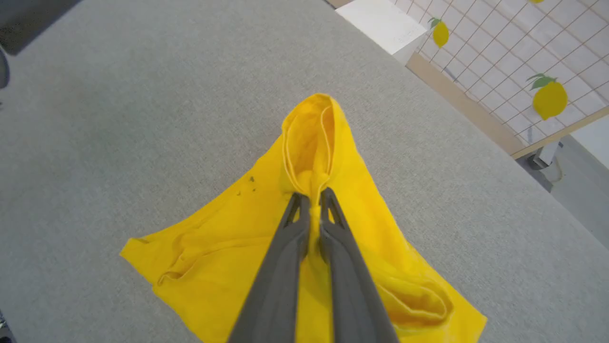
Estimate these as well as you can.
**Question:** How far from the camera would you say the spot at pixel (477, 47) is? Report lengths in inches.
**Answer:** 24.4 in

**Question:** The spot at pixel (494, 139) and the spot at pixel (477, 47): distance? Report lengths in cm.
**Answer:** 29.1 cm

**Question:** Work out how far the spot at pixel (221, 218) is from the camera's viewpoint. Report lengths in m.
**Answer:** 0.182 m

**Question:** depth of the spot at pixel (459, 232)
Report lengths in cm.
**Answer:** 22.3 cm

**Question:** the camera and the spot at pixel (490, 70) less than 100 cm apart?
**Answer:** Yes

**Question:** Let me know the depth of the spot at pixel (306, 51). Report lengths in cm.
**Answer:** 29.2 cm

